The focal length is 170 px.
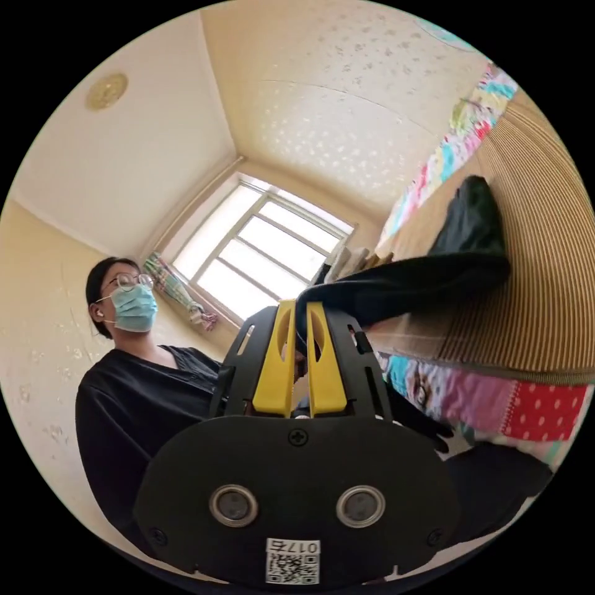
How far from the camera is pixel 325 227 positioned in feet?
6.999

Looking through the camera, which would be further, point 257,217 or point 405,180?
point 257,217

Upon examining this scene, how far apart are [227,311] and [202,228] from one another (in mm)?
1344

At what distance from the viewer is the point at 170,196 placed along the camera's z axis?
1.687 m

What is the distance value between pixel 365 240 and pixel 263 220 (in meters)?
1.363

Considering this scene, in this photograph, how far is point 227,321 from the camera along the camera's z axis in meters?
1.943

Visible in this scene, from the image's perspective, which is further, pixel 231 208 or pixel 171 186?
pixel 231 208

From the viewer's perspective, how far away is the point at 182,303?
1.848m

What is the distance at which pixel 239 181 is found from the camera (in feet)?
7.505

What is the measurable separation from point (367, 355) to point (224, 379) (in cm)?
6.6

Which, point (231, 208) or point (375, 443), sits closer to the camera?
point (375, 443)

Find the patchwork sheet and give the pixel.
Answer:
(495, 397)

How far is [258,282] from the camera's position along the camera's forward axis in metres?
2.058

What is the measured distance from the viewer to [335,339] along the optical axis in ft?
0.276

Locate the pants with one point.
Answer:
[471,217]

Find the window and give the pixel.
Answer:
(267, 253)

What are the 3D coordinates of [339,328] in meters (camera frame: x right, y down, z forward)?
(0.023, 0.014, 0.090)

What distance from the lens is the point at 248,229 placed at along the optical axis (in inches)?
86.07

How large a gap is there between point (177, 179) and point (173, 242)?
0.879 m

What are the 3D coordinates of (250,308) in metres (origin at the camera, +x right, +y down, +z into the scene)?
(-0.537, 0.075, 2.013)
